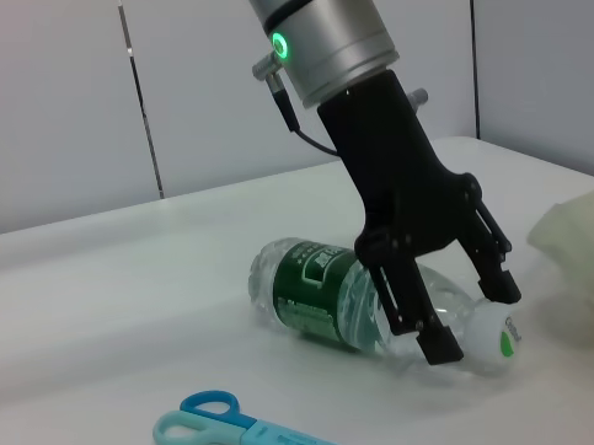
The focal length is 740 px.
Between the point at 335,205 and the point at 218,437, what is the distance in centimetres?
38.1

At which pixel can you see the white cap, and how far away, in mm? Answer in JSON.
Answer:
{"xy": [495, 339], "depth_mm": 387}

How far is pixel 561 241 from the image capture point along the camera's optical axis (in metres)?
0.462

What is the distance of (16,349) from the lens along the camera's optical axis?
1.731 feet

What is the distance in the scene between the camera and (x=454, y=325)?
40.7 cm

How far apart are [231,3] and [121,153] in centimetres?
20.5

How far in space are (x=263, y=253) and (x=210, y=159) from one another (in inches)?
15.12

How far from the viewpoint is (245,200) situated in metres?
0.794

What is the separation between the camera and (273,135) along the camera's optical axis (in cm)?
87.6

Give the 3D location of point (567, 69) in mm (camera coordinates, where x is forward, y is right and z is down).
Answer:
(749, 269, -152)

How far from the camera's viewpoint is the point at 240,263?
62.9 centimetres

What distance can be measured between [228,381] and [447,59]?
58.5 cm

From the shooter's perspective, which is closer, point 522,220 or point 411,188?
point 411,188

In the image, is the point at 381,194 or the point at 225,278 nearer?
the point at 381,194

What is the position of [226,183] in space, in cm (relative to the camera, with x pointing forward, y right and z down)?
(88.1, -8.3, -4.6)

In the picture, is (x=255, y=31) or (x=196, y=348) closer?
(x=196, y=348)

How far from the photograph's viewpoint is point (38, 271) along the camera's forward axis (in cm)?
67.6

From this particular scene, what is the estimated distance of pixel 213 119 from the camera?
0.851m
